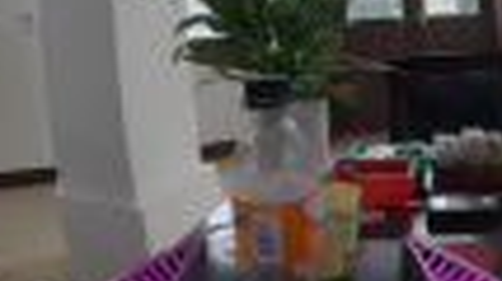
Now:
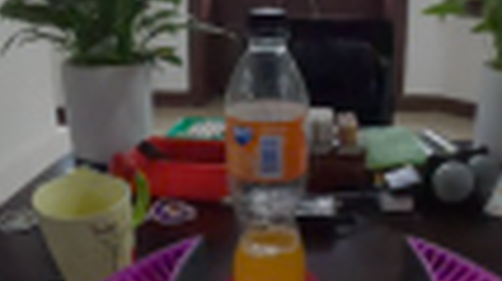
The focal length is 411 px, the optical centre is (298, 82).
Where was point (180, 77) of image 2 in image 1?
hidden
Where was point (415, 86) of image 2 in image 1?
out of view
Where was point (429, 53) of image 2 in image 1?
out of view
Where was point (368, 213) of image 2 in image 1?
out of view
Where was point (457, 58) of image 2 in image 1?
out of view
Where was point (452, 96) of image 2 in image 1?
out of view
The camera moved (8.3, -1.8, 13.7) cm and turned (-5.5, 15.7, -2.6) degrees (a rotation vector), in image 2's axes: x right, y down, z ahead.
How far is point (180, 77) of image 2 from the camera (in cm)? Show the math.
Same point in image 1: hidden, so can't triangulate
Depth ≈ 364.8 cm
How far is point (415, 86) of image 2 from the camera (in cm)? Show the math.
Same point in image 1: out of view, so can't triangulate
Depth ≈ 360.0 cm
